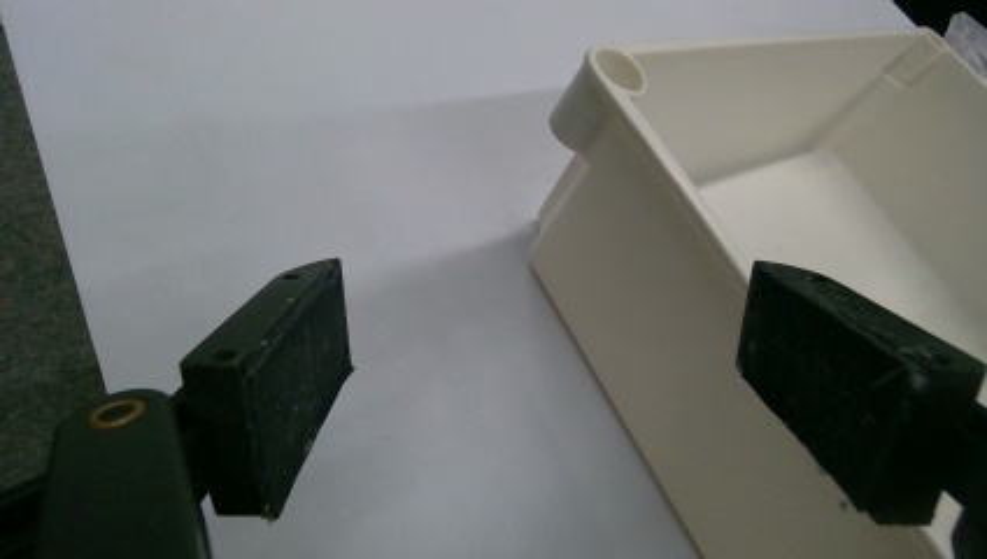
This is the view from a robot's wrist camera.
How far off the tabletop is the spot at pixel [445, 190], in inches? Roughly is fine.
Its height is 0 inches.
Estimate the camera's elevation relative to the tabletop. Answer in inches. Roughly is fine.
It's 6 inches up.
